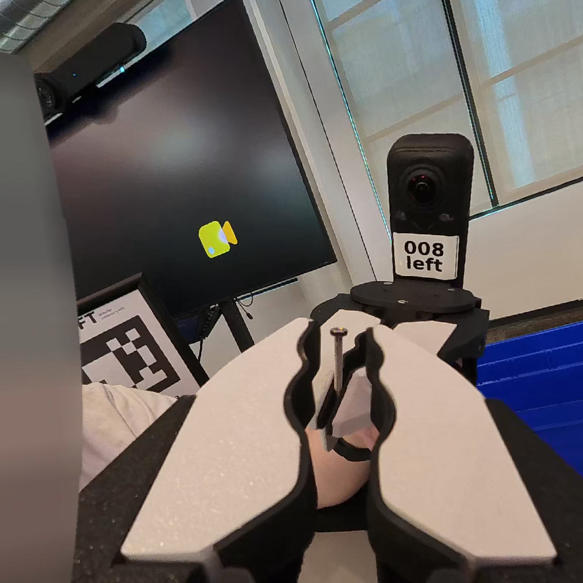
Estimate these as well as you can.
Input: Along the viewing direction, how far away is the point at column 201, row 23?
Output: About 1704 mm.
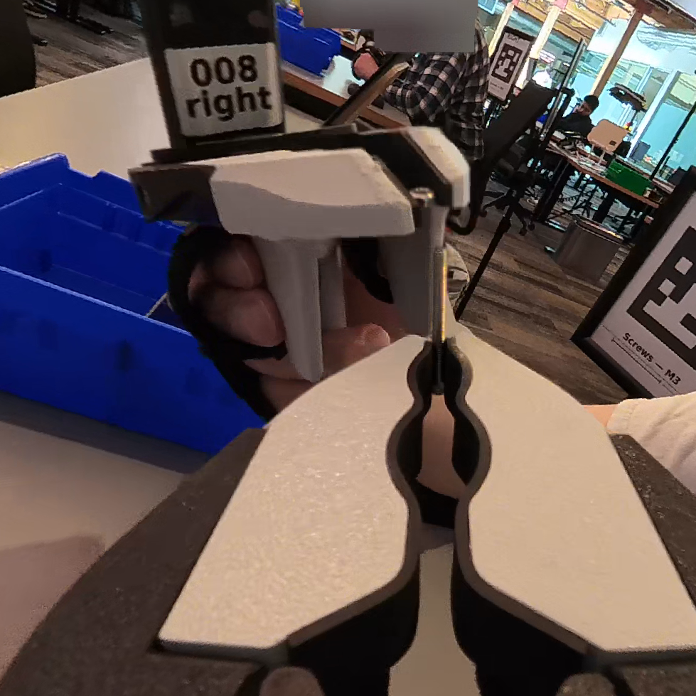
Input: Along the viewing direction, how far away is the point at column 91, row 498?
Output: About 386 mm.
